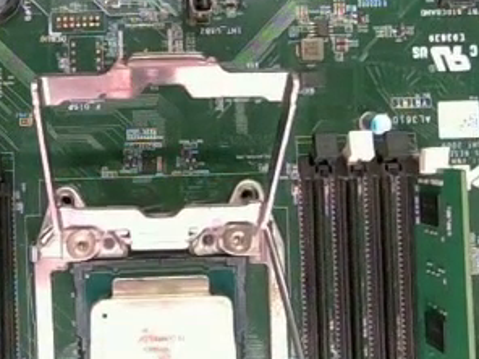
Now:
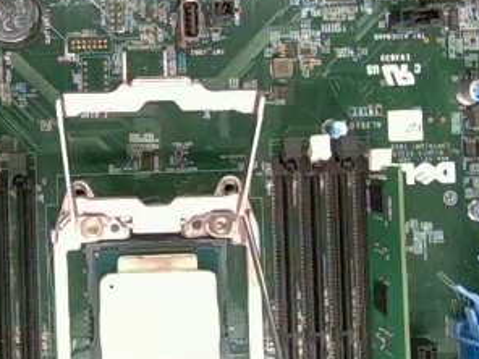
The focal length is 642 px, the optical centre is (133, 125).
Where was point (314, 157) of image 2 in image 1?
[353, 158]
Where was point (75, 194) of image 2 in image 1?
[60, 203]
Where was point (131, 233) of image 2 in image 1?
[129, 250]
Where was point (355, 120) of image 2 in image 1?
[398, 113]
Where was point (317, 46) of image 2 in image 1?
[353, 23]
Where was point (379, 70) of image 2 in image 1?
[427, 53]
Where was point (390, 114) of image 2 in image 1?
[441, 105]
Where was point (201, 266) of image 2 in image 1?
[214, 290]
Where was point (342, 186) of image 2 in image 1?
[384, 193]
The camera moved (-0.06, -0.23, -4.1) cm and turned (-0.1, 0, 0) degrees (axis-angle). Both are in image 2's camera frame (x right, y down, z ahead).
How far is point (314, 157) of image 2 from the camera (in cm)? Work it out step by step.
Same point in image 1: (353, 158)
Lens distortion: small
With the camera's turn undone = (353, 158) rotated by (0.1, 0, 0) degrees = (353, 157)
Shift in x = 353 - 314 = 39 px
Pixels from centre = 353 - 133 = 220 px
Depth = (focal length × move right - pixels from centre × move ahead) / shift = (642 × (-0.06) - 220 × (-4.1)) / 39 = (-38.52 - (-902)) / 39 = 863.48 / 39 = 22.1 cm
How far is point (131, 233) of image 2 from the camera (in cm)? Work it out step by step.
Same point in image 1: (129, 250)
Lens distortion: small
With the camera's turn undone = (129, 250) rotated by (0.1, 0, 0) degrees = (129, 249)
Shift in y = 249 - 233 = 16 px
Pixels from centre = 249 - 125 = 124 px
Depth = (focal length × move down - pixels from centre × move ahead) / shift = (642 × (-0.23) - 124 × (-4.1)) / 16 = (-147.66 - (-508.4)) / 16 = 360.74 / 16 = 22.5 cm
